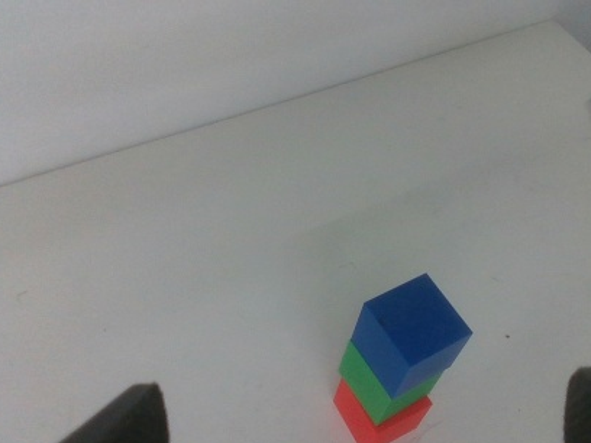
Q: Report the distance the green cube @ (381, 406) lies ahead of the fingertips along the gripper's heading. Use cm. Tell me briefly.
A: For the fingertips to be even with the green cube @ (381, 406), the arm must advance 27.0cm.
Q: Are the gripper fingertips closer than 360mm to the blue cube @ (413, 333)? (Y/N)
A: Y
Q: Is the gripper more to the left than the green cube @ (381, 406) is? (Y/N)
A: Y
